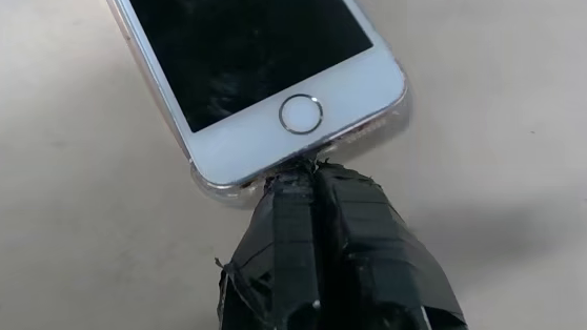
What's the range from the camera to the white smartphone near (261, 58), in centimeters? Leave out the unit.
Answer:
10.5
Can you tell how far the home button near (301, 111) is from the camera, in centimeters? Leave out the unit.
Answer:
10.2
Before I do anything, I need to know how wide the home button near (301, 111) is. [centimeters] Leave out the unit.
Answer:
1.1
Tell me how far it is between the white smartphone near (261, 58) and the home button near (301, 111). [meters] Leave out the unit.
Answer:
0.017
